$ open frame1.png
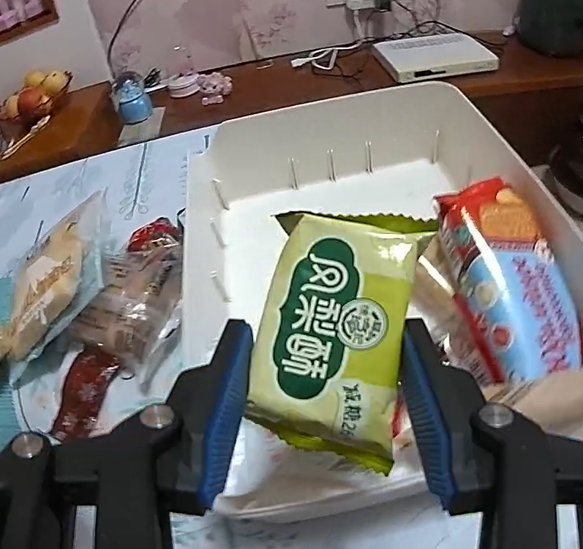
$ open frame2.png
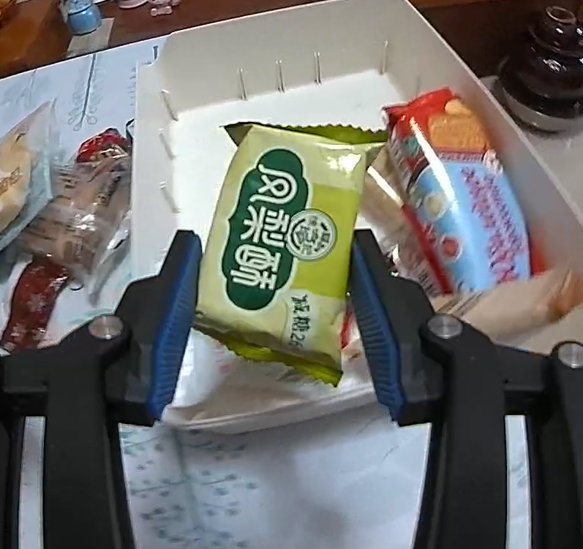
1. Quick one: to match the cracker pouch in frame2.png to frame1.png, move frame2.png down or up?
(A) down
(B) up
A
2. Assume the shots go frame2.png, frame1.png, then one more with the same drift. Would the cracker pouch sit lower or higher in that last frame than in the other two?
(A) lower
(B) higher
A
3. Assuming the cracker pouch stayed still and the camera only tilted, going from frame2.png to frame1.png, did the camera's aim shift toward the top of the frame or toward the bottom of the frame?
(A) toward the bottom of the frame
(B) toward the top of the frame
B
